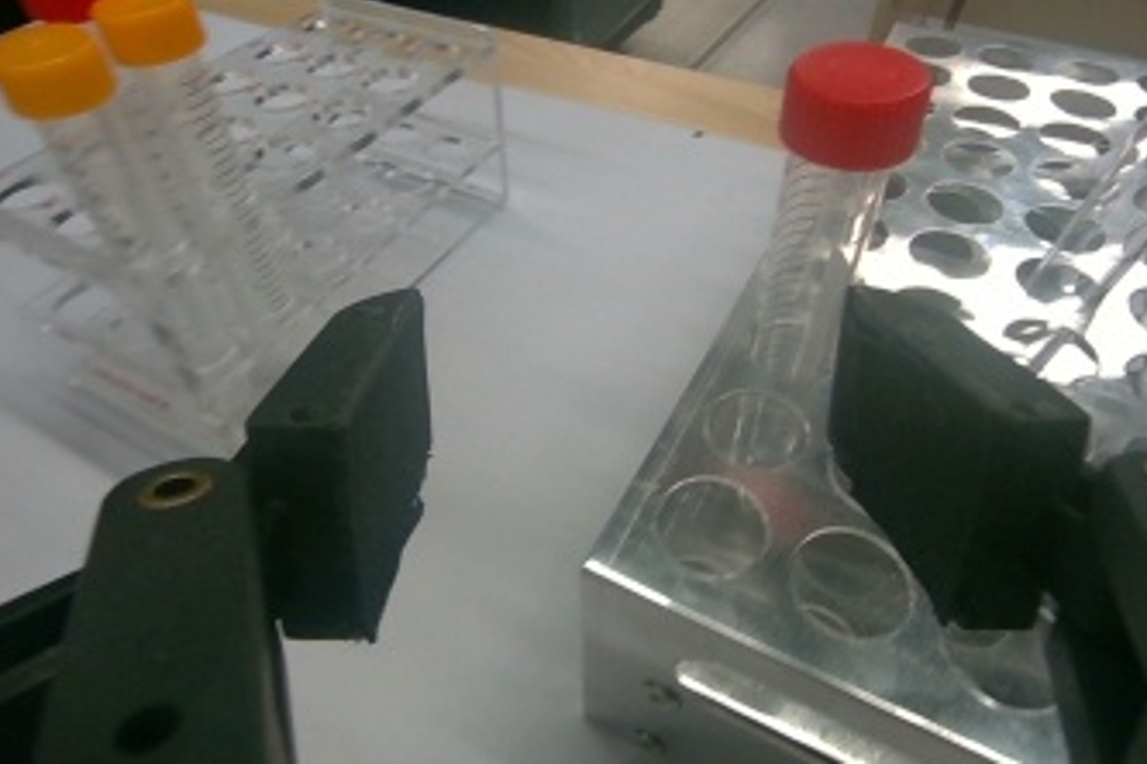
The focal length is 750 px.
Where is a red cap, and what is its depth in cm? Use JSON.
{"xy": [855, 104], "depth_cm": 10.5}
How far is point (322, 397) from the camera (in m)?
0.07
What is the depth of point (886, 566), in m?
0.12
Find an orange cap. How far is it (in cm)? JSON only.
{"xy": [146, 15], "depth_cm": 15.9}
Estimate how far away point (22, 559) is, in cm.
20.3
